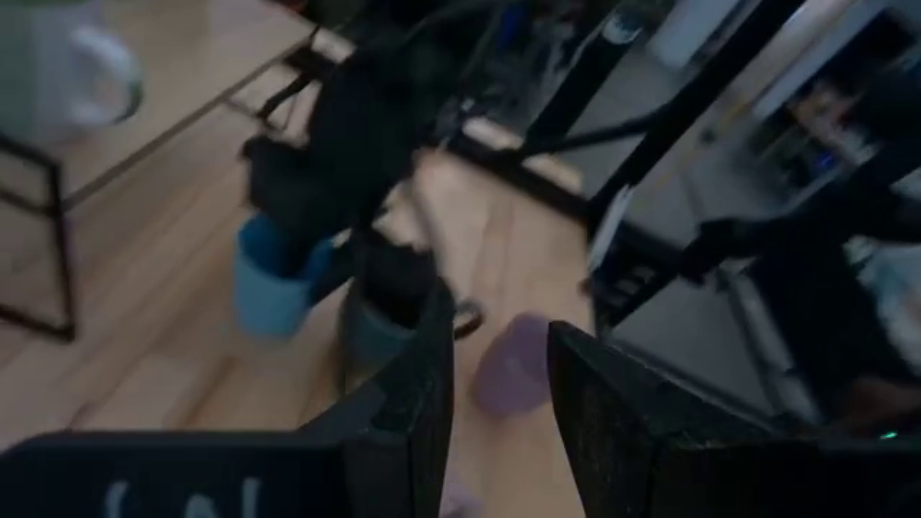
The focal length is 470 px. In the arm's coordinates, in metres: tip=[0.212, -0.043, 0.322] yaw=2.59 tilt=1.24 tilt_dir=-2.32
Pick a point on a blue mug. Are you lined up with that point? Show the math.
Blue mug: at (274, 302)
Spot straight below the gripper: below the picture
Offset right in the picture ≈ -0.053 m
Offset up in the picture ≈ 0.206 m
Picture right, in the arm's axes = (cos(yaw), sin(yaw)) = (cos(2.59), sin(2.59)) = (-0.852, 0.524)
Picture up, in the arm's axes = (-sin(yaw), cos(yaw)) = (-0.524, -0.852)
Move = offset right · picture right + offset up · picture up = -0.053 · (-0.852, 0.524) + 0.206 · (-0.524, -0.852) = (-0.063, -0.203) m
Target = tip + move = (0.212, -0.043) + (-0.063, -0.203) = (0.149, -0.246) m
Length of the move = √((-0.063)² + (-0.203)²) = 0.213 m
Lined up (within 0.02 m)? 0.213 ≥ 0.02, so no
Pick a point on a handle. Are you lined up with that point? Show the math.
Handle: at (104, 48)
Spot straight below the gripper: below the picture
Offset right in the picture ≈ -0.187 m
Offset up in the picture ≈ 0.205 m
Picture right, in the arm's axes = (cos(yaw), sin(yaw)) = (cos(2.59), sin(2.59)) = (-0.852, 0.524)
Picture up, in the arm's axes = (-sin(yaw), cos(yaw)) = (-0.524, -0.852)
Move = offset right · picture right + offset up · picture up = -0.187 · (-0.852, 0.524) + 0.205 · (-0.524, -0.852) = (0.052, -0.273) m
Target = tip + move = (0.212, -0.043) + (0.052, -0.273) = (0.264, -0.316) m
Length of the move = √(0.052² + (-0.273)²) = 0.278 m
Lined up (within 0.02 m)? 0.278 ≥ 0.02, so no
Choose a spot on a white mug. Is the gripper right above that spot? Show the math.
White mug: at (62, 56)
Spot straight below the gripper: below the picture
Offset right in the picture ≈ -0.204 m
Offset up in the picture ≈ 0.198 m
Picture right, in the arm's axes = (cos(yaw), sin(yaw)) = (cos(2.59), sin(2.59)) = (-0.852, 0.524)
Picture up, in the arm's axes = (-sin(yaw), cos(yaw)) = (-0.524, -0.852)
Move = offset right · picture right + offset up · picture up = -0.204 · (-0.852, 0.524) + 0.198 · (-0.524, -0.852) = (0.070, -0.276) m
Target = tip + move = (0.212, -0.043) + (0.070, -0.276) = (0.282, -0.319) m
Length of the move = √(0.070² + (-0.276)²) = 0.285 m
Lined up (within 0.02 m)? 0.285 ≥ 0.02, so no
